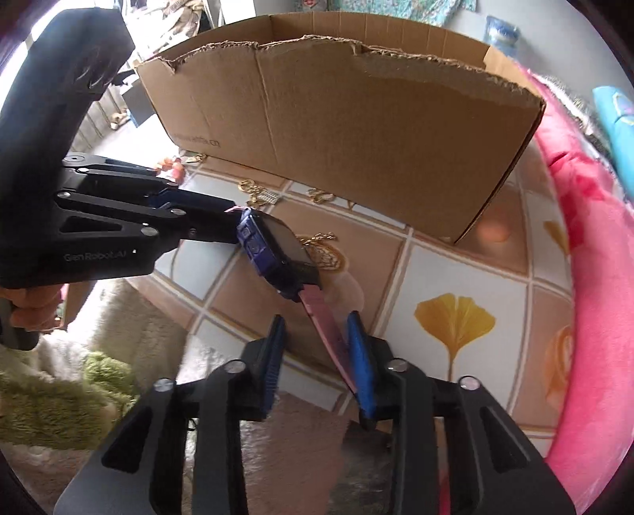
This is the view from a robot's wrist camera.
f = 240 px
As far as I can tell, the spot at pixel [198, 97] is 13.9 cm from the camera.
The camera is separated from the spot at pixel [137, 223] by 8.4 cm.
In camera coordinates, the spot at pixel [462, 102] has a depth of 6.7 cm.
The spot at pixel [438, 220] and the spot at pixel [367, 109] sit about 7.8 cm from each other.
The camera sees the spot at pixel [438, 220] at a depth of 13.3 cm.
The camera depth at the spot at pixel [469, 174] is 9.5 cm.
The camera sees the spot at pixel [367, 109] at a depth of 9.6 cm.
